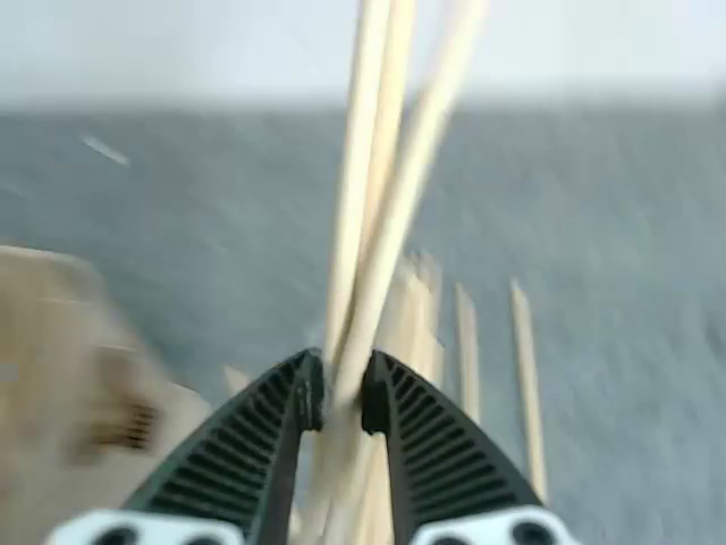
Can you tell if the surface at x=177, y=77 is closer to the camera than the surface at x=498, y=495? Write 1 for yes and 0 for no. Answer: 0
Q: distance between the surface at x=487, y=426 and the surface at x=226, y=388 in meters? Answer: ~0.166 m.
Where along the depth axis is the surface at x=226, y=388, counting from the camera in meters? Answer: ~0.328 m.
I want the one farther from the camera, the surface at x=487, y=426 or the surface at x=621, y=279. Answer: The surface at x=621, y=279.
